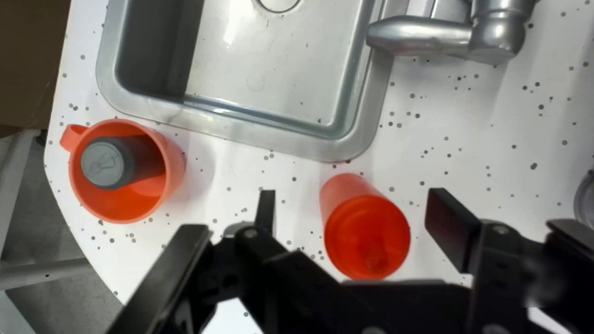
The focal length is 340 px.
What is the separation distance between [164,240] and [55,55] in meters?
0.618

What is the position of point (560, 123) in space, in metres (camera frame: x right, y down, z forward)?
(0.160, -0.027, 0.206)

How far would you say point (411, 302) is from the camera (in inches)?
3.30

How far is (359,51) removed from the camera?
262 millimetres

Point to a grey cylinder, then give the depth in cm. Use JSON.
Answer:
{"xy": [125, 162], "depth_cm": 16.9}

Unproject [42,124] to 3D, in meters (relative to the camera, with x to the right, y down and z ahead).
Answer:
(-0.514, -0.088, 0.691)

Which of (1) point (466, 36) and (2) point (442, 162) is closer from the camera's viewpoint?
(1) point (466, 36)

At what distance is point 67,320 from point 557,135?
102.9 cm

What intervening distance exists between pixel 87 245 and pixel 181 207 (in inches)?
2.80

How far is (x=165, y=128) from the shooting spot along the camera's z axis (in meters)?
0.224

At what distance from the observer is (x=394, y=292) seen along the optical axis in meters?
0.087

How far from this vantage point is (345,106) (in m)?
0.268

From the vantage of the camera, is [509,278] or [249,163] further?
[249,163]

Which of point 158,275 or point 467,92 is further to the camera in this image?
point 467,92

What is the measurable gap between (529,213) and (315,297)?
0.643ft

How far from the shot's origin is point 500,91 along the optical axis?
8.17 inches

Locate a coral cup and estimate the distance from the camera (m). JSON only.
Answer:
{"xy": [174, 162], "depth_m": 0.200}

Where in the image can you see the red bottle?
[364, 239]

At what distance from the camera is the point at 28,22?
57.5 centimetres

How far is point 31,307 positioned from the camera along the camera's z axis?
83.3 cm
